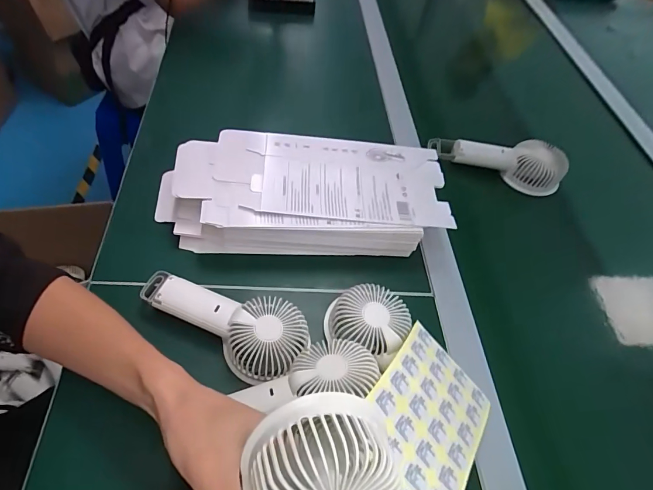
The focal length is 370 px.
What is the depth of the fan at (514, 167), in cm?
56.5
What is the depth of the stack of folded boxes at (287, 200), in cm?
47.7
